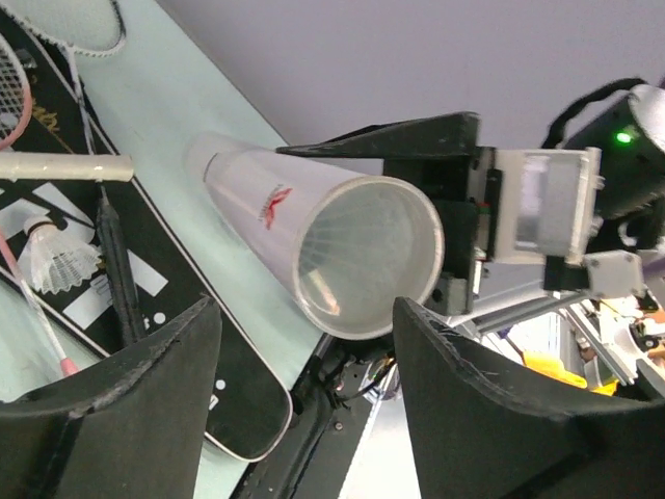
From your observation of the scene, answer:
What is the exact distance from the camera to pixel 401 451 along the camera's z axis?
66.5 cm

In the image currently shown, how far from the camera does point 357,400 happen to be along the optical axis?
646 mm

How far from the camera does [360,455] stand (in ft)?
2.00

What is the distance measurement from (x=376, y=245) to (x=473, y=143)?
80mm

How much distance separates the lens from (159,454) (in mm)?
85

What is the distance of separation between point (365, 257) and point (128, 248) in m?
0.38

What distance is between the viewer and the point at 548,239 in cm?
18.8

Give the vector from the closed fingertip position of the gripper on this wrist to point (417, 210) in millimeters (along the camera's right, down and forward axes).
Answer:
(45, -34, 35)

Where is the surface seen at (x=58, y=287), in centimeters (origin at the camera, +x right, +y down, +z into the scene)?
(-27.7, 3.8, 43.5)

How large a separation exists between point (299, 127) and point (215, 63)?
7.50 inches

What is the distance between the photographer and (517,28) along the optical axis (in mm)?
655

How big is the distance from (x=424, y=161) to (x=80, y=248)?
384 millimetres

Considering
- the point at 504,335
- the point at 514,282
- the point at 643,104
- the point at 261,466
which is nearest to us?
the point at 643,104

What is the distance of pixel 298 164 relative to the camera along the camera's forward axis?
0.21 m

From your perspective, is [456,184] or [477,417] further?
[456,184]

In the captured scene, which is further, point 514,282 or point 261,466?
point 514,282

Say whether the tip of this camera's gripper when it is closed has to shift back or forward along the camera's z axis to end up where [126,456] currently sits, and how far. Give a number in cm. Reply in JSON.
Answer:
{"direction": "back", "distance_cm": 7.9}

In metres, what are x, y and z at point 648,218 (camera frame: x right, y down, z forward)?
(0.212, -0.021, 0.308)

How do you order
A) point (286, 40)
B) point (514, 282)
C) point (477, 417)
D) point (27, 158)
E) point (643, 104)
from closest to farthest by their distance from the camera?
1. point (477, 417)
2. point (643, 104)
3. point (27, 158)
4. point (514, 282)
5. point (286, 40)

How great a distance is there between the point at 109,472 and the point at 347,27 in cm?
78.5

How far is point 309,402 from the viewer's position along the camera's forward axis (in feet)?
1.93

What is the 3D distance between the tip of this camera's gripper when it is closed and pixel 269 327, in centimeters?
47.1

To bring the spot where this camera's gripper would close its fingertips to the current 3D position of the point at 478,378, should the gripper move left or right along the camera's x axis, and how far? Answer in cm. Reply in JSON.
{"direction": "right", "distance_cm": 3.6}

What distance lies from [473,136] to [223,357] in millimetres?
392

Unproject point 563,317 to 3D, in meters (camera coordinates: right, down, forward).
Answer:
(0.636, 0.188, 1.257)

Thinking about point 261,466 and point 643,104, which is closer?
point 643,104

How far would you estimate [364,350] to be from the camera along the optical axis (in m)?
0.65
